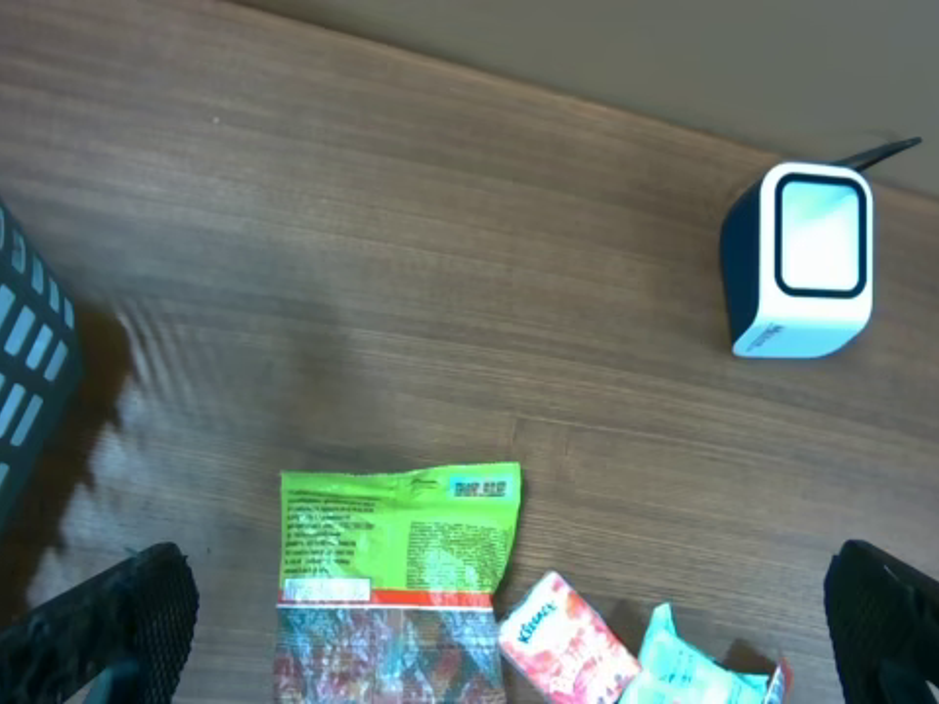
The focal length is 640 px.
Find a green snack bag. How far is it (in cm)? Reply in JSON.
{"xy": [398, 538], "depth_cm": 36.3}
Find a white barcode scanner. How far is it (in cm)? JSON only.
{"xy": [797, 231], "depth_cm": 42.9}
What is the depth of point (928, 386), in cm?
50.3
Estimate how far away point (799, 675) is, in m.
0.41
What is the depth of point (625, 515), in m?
0.42
